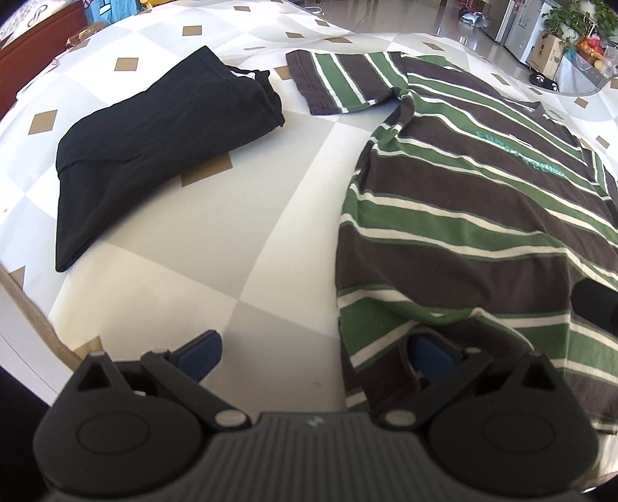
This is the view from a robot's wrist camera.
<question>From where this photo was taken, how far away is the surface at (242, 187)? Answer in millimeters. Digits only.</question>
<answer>204</answer>
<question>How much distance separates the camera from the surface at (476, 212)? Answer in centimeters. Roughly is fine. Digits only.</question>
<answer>20</answer>
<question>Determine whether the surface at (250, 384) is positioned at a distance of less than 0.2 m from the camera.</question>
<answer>yes</answer>
